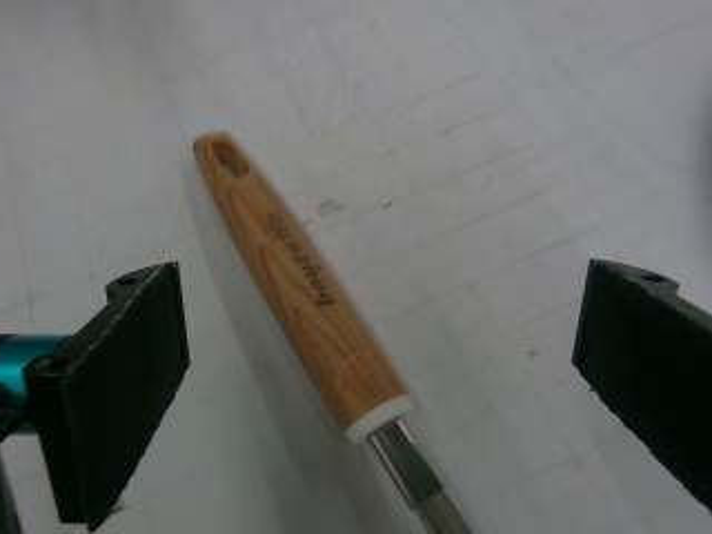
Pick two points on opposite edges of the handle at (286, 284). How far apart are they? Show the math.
True span: about 2.0 cm
Opposite edges: (266, 297), (323, 262)
Apparent span = sqrt((323 - 266)^2 + (297 - 262)^2) = 67 px
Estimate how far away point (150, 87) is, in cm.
21.0
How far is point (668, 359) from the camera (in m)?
0.075
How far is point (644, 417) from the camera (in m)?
0.081
